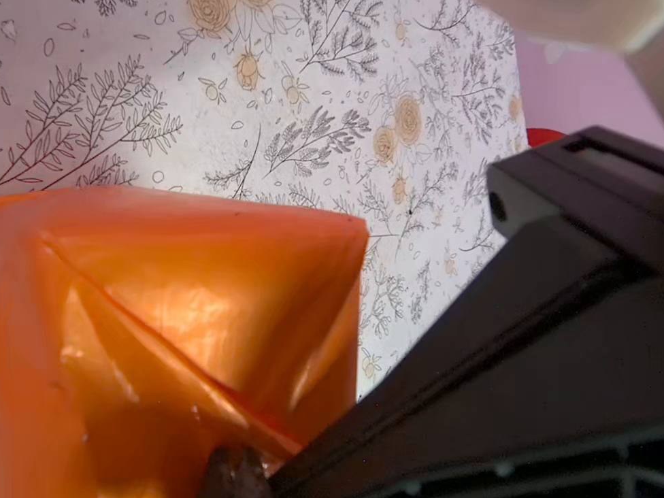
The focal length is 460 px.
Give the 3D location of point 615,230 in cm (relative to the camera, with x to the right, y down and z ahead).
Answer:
(4.8, -0.4, 9.3)

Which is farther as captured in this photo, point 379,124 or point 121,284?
point 379,124

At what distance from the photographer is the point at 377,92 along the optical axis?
35.9 centimetres

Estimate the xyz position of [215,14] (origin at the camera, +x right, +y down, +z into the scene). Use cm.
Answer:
(-6.4, -12.1, 23.5)

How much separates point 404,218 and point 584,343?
0.320 m

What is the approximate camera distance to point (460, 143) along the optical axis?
47.0cm

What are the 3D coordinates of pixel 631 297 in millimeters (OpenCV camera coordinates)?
(44, 6, 82)

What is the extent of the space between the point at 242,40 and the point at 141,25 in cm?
6.5

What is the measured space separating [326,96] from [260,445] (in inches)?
9.99

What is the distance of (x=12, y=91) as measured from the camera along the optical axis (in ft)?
0.525

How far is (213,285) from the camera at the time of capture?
9.0 centimetres

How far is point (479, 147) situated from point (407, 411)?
1.472 ft

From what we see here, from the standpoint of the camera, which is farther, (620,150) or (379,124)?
(379,124)

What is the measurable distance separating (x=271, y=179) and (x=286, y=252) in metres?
0.183

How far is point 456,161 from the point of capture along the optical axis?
0.466 m

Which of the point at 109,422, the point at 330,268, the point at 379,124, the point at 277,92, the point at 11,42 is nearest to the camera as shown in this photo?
the point at 109,422

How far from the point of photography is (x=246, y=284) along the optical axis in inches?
3.74

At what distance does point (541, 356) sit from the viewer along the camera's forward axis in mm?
84

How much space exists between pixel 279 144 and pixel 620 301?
22.4 cm

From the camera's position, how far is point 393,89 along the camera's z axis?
37.5 centimetres

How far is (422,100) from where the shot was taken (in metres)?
0.410

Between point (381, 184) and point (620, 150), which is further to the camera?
point (381, 184)

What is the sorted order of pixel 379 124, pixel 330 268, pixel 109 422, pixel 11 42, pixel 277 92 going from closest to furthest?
pixel 109 422 → pixel 330 268 → pixel 11 42 → pixel 277 92 → pixel 379 124
